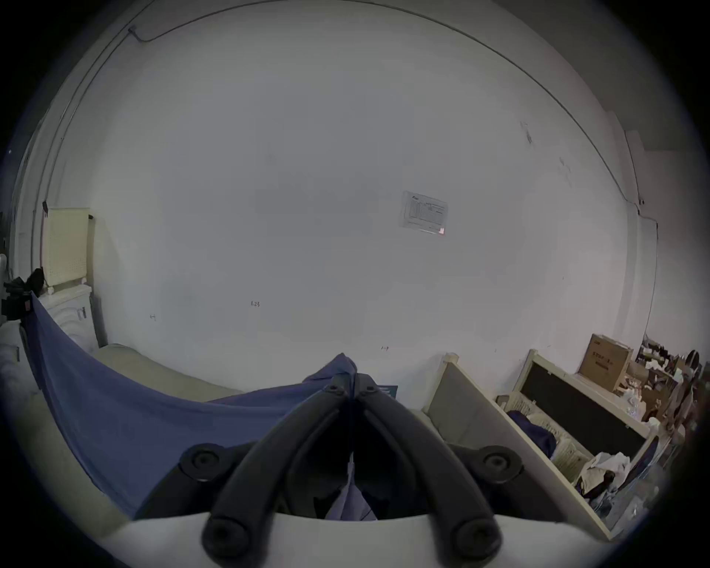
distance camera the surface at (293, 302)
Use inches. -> 34.3 inches
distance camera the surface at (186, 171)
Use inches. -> 26.7 inches
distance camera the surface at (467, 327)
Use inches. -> 40.0 inches
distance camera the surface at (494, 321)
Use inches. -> 41.0 inches
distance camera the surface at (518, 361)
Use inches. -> 45.2 inches
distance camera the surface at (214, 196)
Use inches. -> 28.8 inches
